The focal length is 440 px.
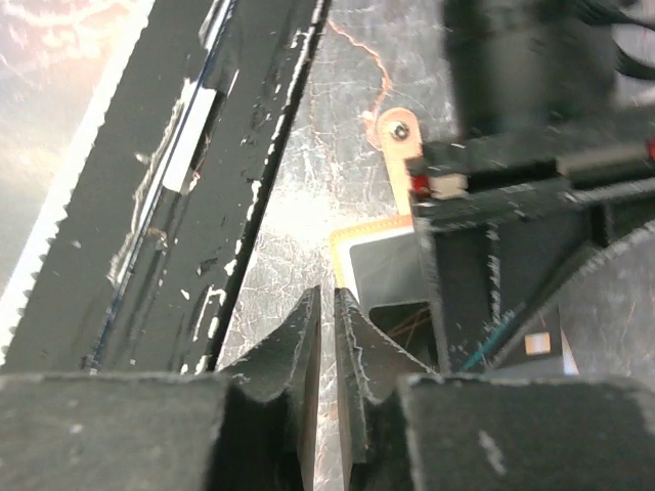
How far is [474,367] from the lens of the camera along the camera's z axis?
0.176 m

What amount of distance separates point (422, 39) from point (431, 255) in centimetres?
17.9

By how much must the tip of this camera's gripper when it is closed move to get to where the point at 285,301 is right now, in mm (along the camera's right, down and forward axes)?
(-23, 13, 89)

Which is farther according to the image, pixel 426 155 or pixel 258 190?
pixel 258 190

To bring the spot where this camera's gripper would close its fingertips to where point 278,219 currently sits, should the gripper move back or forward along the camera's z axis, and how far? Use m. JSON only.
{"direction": "forward", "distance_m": 0.102}

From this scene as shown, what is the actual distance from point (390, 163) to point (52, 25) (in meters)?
0.258

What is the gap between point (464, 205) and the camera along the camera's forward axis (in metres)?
0.144

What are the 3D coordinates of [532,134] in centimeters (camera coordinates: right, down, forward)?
(6.4, -3.5, 13.8)

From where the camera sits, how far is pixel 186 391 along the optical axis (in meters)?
0.033

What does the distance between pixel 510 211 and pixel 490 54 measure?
53mm

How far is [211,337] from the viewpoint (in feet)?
0.778

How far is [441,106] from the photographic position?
10.21 inches

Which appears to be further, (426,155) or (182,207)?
(182,207)

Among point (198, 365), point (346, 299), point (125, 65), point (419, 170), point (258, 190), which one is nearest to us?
point (346, 299)

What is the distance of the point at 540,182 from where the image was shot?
14.0 cm

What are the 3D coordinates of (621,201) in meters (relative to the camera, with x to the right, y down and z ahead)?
(0.093, -0.014, 0.138)

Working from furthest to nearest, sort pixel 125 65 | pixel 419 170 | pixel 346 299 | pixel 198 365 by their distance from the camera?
1. pixel 125 65
2. pixel 198 365
3. pixel 419 170
4. pixel 346 299

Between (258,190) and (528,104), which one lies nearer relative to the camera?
(528,104)

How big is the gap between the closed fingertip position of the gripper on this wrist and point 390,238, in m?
0.094

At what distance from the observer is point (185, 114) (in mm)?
276

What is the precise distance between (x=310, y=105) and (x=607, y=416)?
260mm

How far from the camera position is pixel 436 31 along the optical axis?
275 millimetres

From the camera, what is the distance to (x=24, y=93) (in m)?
0.294

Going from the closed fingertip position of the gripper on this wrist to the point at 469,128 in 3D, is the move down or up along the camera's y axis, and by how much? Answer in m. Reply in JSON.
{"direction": "up", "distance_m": 0.060}

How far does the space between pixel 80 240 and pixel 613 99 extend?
0.269m

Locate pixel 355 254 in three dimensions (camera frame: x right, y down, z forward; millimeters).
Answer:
(15, 5, 235)
